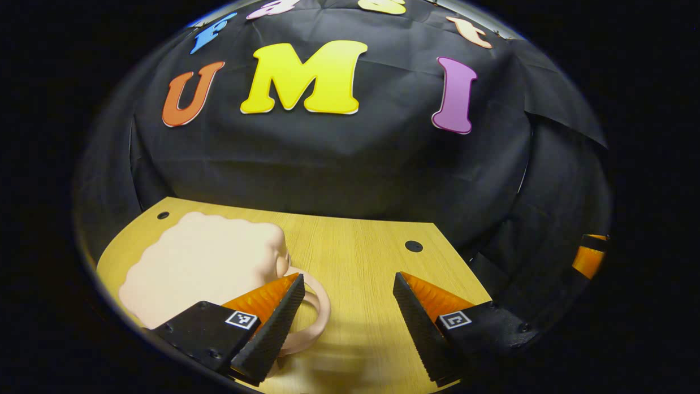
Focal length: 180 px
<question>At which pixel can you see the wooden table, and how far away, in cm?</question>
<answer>(360,262), 37.0cm</answer>
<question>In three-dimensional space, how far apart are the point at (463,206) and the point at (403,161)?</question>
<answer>29.7cm</answer>
